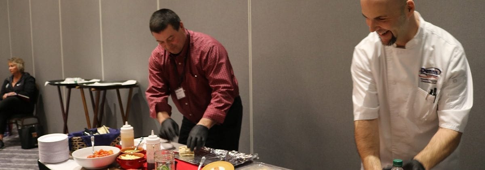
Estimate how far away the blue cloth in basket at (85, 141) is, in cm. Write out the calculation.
Edges: (68, 142), (120, 134)
Actual size ≈ 26.6 cm
Size in the image = √((120 − 68)² + (142 − 134)²) = 53 px
Focal length ≈ 410 px
Distance from the camera = focal length × actual size ÷ size in the image = 410 × 26.6 ÷ 53 = 205.8 cm
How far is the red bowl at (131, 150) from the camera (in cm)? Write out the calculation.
Edges: (120, 150), (145, 150)
Actual size ≈ 11.6 cm
Size in the image = 145 − 120 = 25 px
Distance from the camera = focal length × actual size ÷ size in the image = 410 × 11.6 ÷ 25 = 190.2 cm
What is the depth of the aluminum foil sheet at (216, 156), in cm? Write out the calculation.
Edges: (174, 155), (258, 157)
Actual size ≈ 38.5 cm
Size in the image = √((258 − 174)² + (157 − 155)²) = 84 px
Distance from the camera = focal length × actual size ÷ size in the image = 410 × 38.5 ÷ 84 = 187.9 cm
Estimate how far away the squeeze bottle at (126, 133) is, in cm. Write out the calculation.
Edges: (126, 121), (126, 147)
Actual size ≈ 12.9 cm
Size in the image = 147 − 121 = 26 px
Distance from the camera = focal length × actual size ÷ size in the image = 410 × 12.9 ÷ 26 = 203.4 cm
